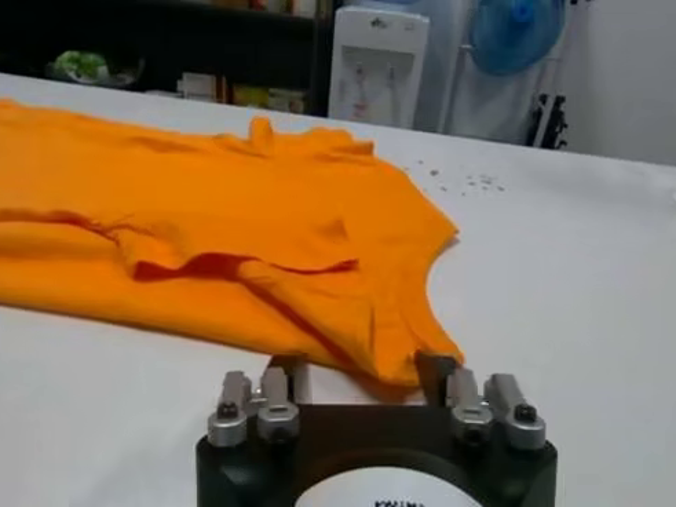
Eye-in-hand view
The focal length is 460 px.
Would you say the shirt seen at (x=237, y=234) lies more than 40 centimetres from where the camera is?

No

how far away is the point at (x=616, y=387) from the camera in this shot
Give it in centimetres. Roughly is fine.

23 centimetres, roughly.

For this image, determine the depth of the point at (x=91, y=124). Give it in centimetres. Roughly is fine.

Looks like 50 centimetres.

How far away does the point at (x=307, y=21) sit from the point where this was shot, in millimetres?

Around 1526 millimetres.

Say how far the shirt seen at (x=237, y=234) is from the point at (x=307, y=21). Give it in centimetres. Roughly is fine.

Just about 144 centimetres.

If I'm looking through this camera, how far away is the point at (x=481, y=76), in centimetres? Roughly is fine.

Estimated at 173 centimetres.

